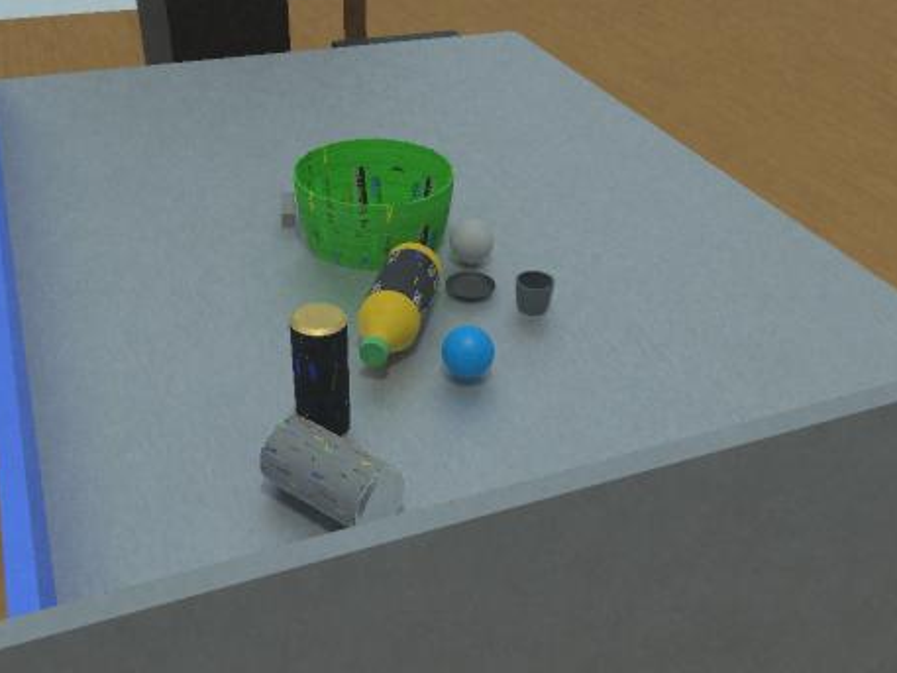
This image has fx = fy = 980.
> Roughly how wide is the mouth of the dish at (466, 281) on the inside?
6.0cm
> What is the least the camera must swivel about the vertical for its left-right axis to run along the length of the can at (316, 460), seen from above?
36 degrees
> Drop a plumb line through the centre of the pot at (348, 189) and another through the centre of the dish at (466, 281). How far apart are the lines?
18.3cm
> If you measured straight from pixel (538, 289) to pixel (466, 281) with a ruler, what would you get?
11.5cm
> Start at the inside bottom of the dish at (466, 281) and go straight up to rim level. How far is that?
0.8cm
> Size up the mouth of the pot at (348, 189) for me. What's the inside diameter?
20.0cm
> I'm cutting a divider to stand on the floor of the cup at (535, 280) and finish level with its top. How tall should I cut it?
3.5cm
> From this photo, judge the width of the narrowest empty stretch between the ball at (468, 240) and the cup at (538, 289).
8.0cm
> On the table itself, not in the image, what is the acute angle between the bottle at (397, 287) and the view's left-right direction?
78 degrees
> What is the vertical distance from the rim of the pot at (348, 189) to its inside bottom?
9.4cm
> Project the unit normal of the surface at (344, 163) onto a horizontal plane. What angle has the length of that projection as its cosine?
5 degrees
